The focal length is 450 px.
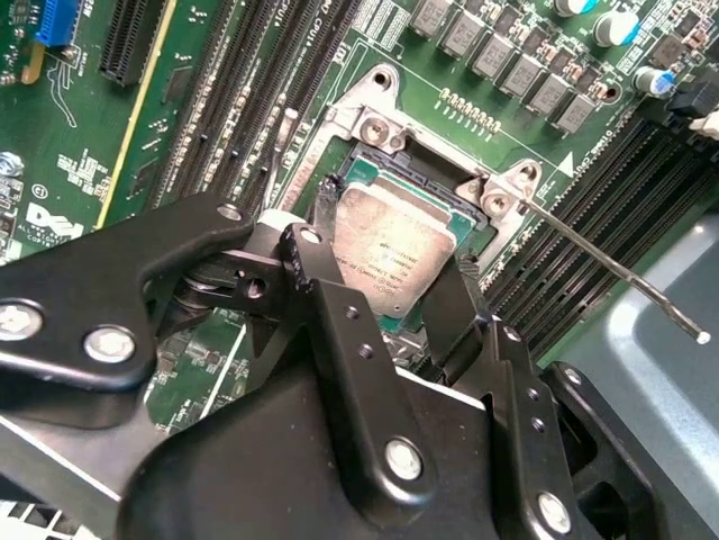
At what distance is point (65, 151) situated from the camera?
0.142 meters

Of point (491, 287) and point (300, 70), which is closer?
point (300, 70)

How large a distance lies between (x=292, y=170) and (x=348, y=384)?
0.092m

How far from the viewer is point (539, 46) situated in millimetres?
127

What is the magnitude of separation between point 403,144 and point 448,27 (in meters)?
0.034

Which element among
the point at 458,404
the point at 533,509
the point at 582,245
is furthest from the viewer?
the point at 582,245

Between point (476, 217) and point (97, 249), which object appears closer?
point (97, 249)

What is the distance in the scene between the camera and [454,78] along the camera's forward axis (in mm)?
131

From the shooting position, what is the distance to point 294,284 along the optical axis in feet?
0.333

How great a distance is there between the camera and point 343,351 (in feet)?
0.250

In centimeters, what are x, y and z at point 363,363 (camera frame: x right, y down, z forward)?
(0.1, 1.6, 7.6)

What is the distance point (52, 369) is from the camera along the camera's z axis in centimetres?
5.4

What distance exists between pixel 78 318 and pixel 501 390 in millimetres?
80

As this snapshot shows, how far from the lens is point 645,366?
0.495ft

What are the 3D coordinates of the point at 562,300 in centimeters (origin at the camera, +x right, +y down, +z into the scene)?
(7.7, 1.3, 16.7)

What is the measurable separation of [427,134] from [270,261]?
0.206 ft

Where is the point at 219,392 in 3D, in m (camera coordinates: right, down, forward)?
(-0.060, 0.054, 0.194)

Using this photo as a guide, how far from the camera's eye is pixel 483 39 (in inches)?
4.87

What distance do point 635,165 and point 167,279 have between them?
143 millimetres

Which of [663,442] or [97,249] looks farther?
[663,442]

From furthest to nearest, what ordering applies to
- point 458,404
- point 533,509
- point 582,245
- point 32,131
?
point 32,131
point 582,245
point 458,404
point 533,509

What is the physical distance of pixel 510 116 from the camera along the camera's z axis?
13.6 cm

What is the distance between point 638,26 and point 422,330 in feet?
0.383
